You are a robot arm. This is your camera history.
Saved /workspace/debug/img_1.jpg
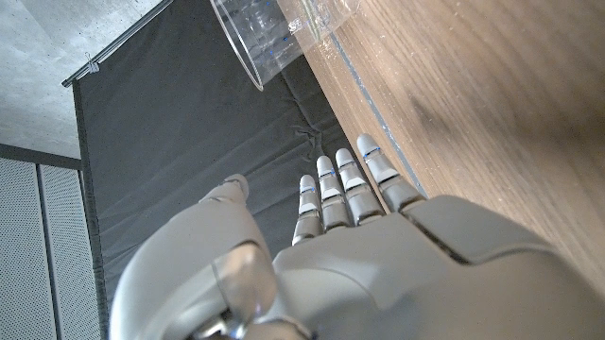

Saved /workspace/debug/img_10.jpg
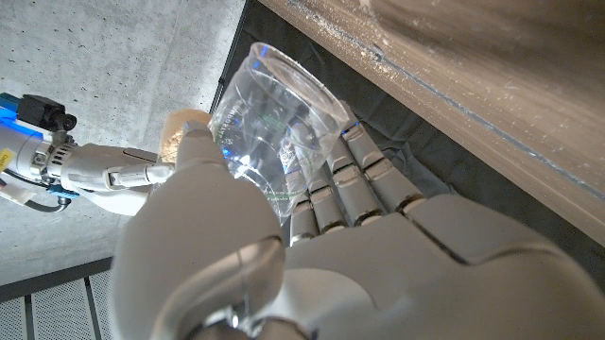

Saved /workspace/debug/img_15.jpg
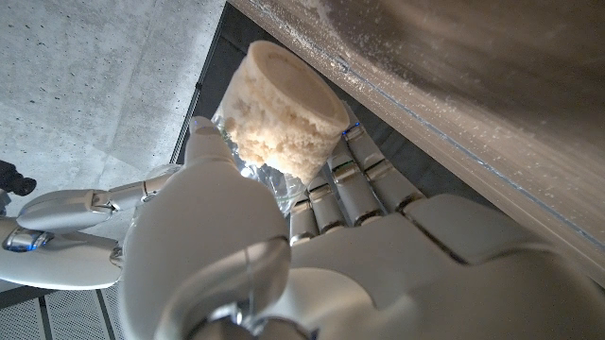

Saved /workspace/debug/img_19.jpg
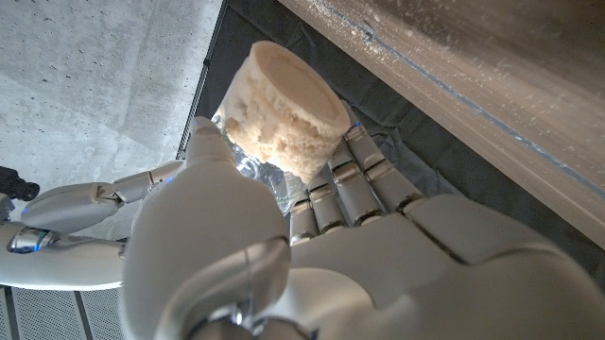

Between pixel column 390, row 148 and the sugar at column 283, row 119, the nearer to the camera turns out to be the sugar at column 283, row 119.
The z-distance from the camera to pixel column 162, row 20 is 637 millimeters.
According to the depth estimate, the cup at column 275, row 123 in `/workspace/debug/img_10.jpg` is 98 millimeters from the camera.
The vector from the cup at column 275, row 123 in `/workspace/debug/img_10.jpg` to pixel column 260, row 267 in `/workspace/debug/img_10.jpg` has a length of 66 millimeters.
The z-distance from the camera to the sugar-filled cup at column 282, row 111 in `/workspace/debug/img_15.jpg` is 94 millimeters.
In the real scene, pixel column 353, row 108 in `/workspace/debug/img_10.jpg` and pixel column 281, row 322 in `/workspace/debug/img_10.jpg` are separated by 567 millimeters, point to point.
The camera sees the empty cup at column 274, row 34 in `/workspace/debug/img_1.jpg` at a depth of 193 millimeters.
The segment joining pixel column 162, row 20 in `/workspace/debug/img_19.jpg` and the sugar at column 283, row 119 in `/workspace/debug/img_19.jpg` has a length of 789 millimeters.
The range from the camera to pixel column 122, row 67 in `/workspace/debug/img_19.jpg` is 638 millimeters.
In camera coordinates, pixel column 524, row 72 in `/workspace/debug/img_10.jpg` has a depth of 90 millimeters.
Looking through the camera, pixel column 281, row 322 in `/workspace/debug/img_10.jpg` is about 52 millimeters away.
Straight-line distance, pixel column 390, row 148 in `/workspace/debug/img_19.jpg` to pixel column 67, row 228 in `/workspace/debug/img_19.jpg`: 538 millimeters.
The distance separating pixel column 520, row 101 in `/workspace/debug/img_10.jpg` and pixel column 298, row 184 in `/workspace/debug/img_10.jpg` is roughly 126 millimeters.
